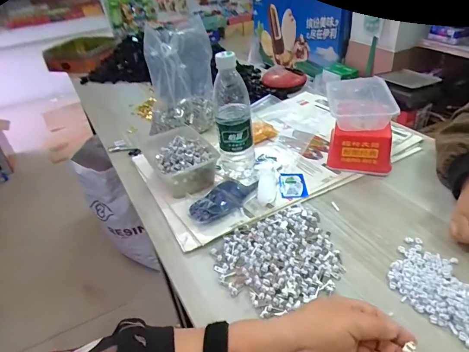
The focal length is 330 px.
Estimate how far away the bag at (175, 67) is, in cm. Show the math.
Opposite edges: (192, 15), (200, 132)
Actual size ≈ 25.1 cm
Size in the image = √((200 - 192)² + (132 - 15)²) = 117 px
Distance = focal length × actual size / size in the image = 330 × 25.1 / 117 = 70.8 cm
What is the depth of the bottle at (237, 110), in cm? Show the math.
Opposite edges: (229, 51), (242, 183)
Actual size ≈ 23.1 cm
Size in the image = √((242 - 229)² + (183 - 51)²) = 133 px
Distance = focal length × actual size / size in the image = 330 × 23.1 / 133 = 57.3 cm
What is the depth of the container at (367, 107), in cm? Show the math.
Opposite edges: (328, 104), (397, 104)
Actual size ≈ 13.2 cm
Size in the image = 397 - 328 = 69 px
Distance = focal length × actual size / size in the image = 330 × 13.2 / 69 = 63.1 cm
